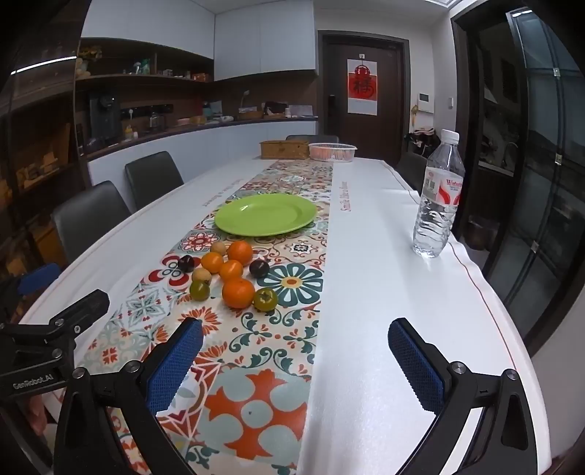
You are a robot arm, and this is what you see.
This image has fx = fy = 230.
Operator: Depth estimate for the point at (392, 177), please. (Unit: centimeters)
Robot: The point at (392, 177) has a depth from the camera of 84.4 cm.
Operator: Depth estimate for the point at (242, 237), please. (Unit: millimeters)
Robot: In camera coordinates, the point at (242, 237) has a depth of 417 mm.
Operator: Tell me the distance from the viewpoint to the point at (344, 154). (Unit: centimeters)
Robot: The z-distance from the camera to the point at (344, 154) is 105.9 cm.
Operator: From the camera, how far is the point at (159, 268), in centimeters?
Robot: The distance between the lens and the point at (159, 268) is 33.7 cm.
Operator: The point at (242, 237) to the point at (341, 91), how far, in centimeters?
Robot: The estimated distance from the point at (341, 91) to the point at (242, 237) is 239.3 cm.
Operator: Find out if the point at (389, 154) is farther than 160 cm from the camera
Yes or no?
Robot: Yes.
